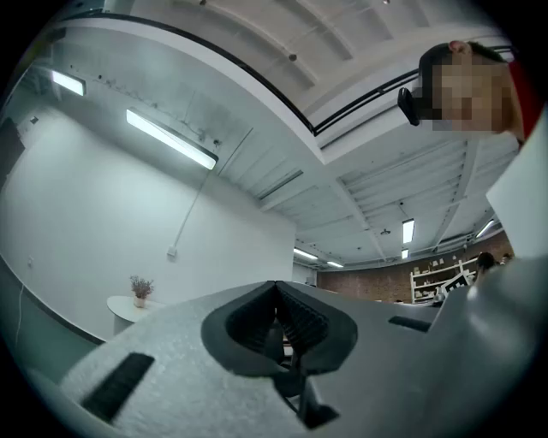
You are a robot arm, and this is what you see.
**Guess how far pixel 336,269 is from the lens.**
606 cm.

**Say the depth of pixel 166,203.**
It's 129 cm away.

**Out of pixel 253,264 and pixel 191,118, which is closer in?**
It looks like pixel 191,118 is nearer.

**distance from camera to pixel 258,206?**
The camera is 229 cm from pixel 258,206.

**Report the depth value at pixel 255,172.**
179 cm or so.

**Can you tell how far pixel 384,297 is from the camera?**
Looks like 388 cm.

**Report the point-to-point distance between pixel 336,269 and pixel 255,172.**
roughly 644 cm

